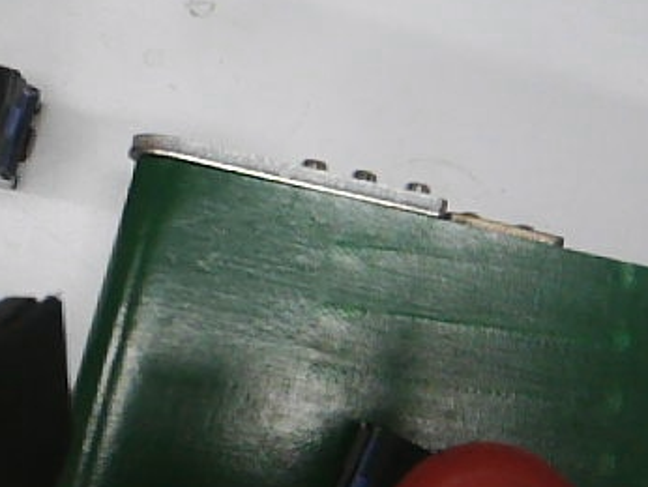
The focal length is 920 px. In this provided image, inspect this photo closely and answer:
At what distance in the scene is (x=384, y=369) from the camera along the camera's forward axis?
0.228 m

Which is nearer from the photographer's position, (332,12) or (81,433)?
(81,433)

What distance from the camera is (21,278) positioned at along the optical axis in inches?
11.32

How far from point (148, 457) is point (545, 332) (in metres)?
0.100

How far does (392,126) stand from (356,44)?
0.104 ft

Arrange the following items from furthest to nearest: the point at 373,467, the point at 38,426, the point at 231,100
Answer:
the point at 231,100, the point at 373,467, the point at 38,426

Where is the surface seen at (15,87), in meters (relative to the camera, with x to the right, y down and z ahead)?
(-0.086, -0.044, 0.262)

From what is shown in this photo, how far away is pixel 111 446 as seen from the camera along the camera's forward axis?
8.64 inches

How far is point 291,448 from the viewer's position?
8.78 inches

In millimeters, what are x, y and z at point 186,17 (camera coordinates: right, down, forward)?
(-46, -75, 305)

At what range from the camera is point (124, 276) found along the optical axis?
22.5 centimetres

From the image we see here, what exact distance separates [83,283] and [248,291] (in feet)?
0.273

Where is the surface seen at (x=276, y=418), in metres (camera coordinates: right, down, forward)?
(-0.011, 0.041, 0.224)

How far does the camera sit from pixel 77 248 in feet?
0.952

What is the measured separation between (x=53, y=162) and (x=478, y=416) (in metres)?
0.154

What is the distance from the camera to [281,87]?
11.99 inches

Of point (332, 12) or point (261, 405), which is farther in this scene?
point (332, 12)

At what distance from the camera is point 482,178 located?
0.308 m

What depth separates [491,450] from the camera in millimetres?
166

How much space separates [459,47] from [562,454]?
5.80 inches

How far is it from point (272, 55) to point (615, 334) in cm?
14.5

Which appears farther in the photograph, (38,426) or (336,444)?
(336,444)

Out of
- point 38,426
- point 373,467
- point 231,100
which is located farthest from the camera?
point 231,100
